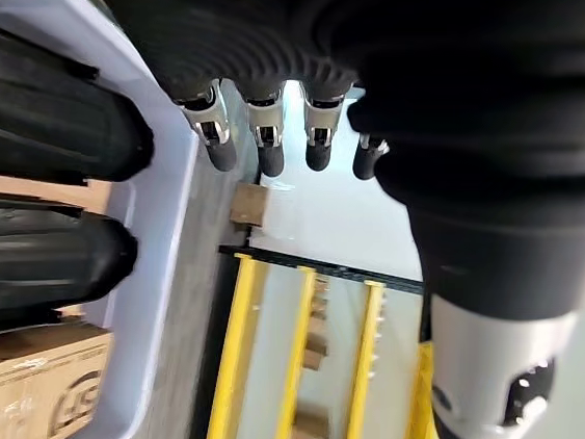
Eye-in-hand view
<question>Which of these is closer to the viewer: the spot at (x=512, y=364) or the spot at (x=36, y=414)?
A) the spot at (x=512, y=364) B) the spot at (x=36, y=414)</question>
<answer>A</answer>
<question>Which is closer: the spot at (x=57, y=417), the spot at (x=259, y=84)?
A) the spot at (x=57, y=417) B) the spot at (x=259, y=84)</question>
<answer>B</answer>
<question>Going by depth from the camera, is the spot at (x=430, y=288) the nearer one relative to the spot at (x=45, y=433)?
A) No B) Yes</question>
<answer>B</answer>
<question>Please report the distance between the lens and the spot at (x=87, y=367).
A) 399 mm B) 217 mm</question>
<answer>A</answer>
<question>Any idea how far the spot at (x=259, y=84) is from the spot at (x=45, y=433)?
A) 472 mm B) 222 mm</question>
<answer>A</answer>
